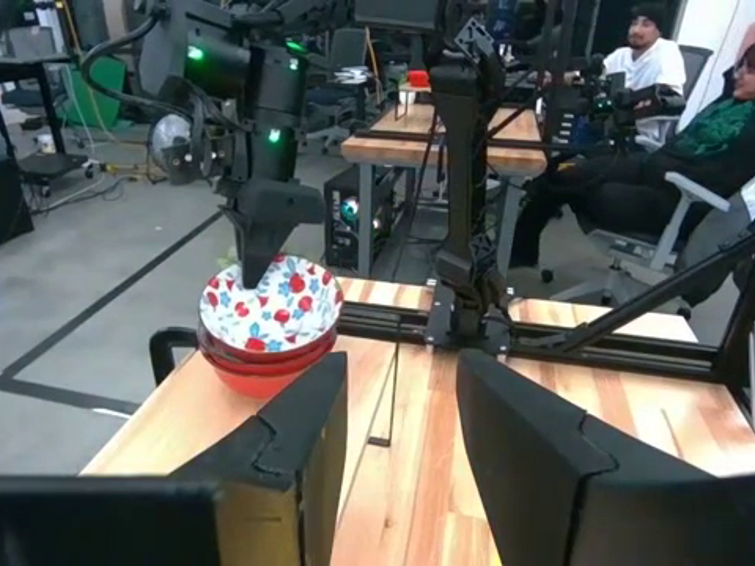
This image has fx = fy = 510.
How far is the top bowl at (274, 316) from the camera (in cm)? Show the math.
Real size: about 12.4 cm
Edge pixels: (200, 304), (342, 304)
Size in the image = 342 - 200 = 142 px
Distance from the camera = focal length * real size / size in the image = 510 * 12.4 / 142 = 44.5 cm
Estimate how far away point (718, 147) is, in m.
1.656
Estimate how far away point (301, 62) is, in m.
0.413
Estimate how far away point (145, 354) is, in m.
2.130
